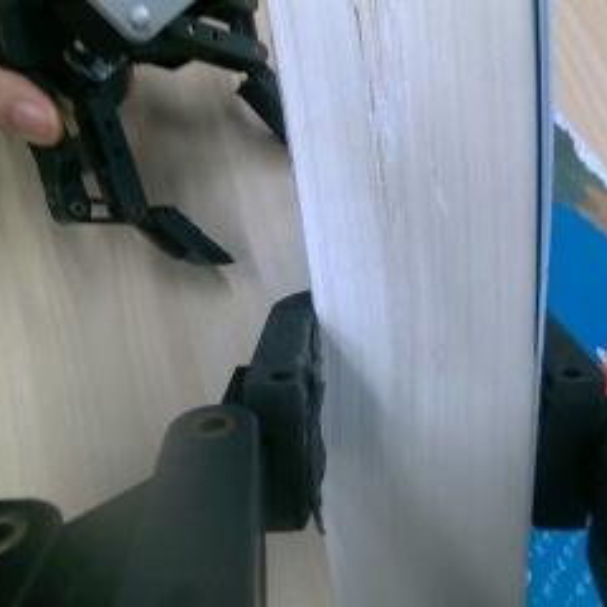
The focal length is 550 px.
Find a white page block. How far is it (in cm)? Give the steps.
Position in the image: (416, 279)
Edges: (317, 306), (544, 298)
Span in pixels = √((544 − 317)² + (306 − 298)²) = 227 px
Physical span ≈ 3.5 cm
Depth = focal length × physical span ÷ span in pixels = 550 × 3.5 ÷ 227 = 8.5 cm
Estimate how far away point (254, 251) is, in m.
0.27
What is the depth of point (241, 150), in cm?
28.9
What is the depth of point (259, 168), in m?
0.29
